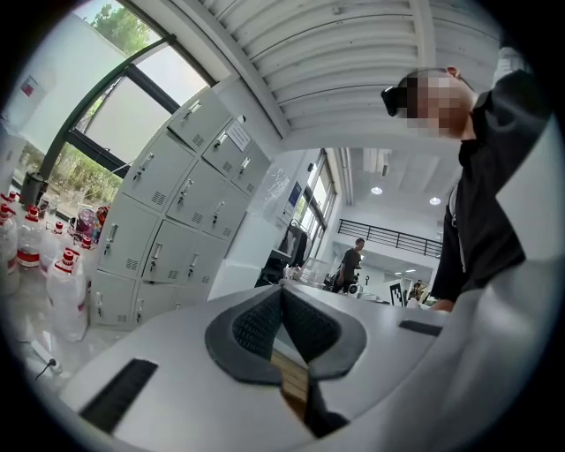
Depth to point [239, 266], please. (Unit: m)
1.19 metres.
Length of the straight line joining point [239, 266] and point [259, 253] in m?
0.28 metres.
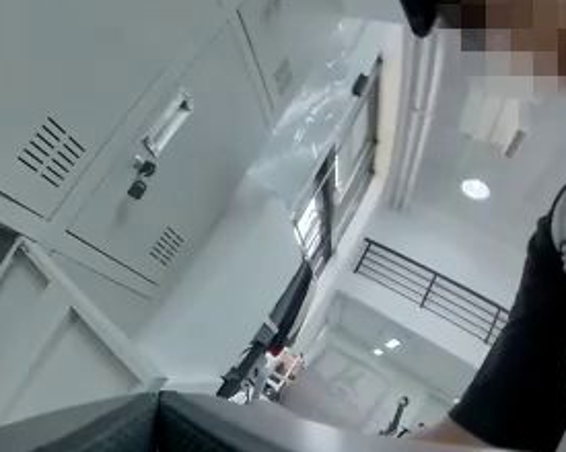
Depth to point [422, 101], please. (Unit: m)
4.68 metres.
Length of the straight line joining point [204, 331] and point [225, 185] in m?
0.35 metres.
